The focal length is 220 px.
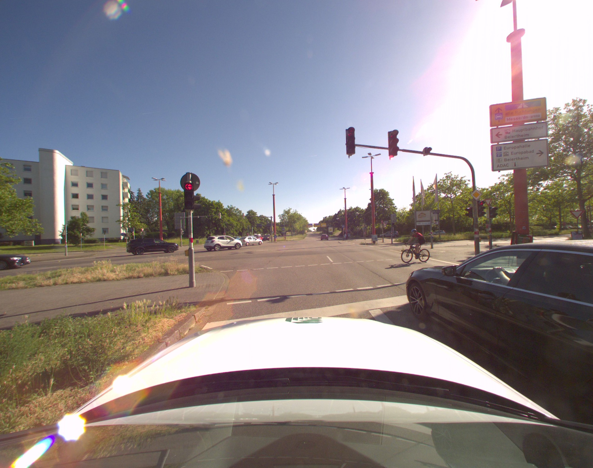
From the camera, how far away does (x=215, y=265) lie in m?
11.7

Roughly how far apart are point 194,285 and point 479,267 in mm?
6955

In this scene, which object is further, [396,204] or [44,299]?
[396,204]

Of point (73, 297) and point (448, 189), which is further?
point (448, 189)

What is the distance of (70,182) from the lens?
52.5m

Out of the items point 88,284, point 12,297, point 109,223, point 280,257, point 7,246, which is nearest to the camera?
point 12,297

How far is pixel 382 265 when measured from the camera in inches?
416

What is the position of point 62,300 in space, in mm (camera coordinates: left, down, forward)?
(6153, 1739, 5739)

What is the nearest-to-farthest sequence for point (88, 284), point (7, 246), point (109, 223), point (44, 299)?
1. point (44, 299)
2. point (88, 284)
3. point (7, 246)
4. point (109, 223)

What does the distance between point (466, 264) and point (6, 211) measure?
57.4m

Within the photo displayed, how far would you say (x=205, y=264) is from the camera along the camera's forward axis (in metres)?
12.1

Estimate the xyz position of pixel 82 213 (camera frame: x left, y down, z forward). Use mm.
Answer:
(44080, -3803, 44921)

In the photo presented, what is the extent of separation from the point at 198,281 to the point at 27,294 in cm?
482

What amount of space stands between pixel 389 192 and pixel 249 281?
64.9 metres

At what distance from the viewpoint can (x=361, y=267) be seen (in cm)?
1031

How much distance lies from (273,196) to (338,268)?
1584 inches

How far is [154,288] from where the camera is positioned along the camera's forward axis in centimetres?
681

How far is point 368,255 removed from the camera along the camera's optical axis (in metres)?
15.1

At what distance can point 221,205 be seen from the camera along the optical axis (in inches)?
2615

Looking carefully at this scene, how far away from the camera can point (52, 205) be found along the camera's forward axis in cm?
4788

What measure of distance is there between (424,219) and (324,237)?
919 inches

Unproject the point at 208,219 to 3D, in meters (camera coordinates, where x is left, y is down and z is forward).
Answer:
(26.10, -3.65, 62.67)

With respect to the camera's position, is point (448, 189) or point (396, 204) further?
point (396, 204)
